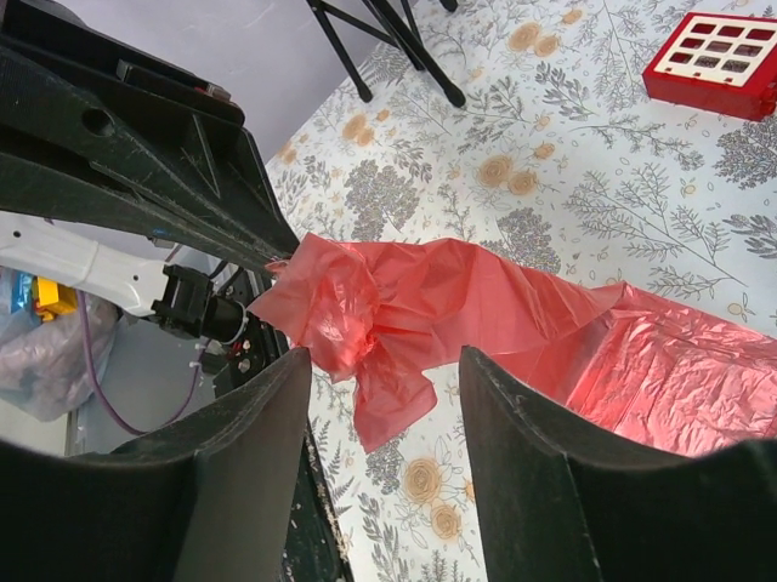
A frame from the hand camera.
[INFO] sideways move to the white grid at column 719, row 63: 26 cm right.
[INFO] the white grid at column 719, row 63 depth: 37 cm.
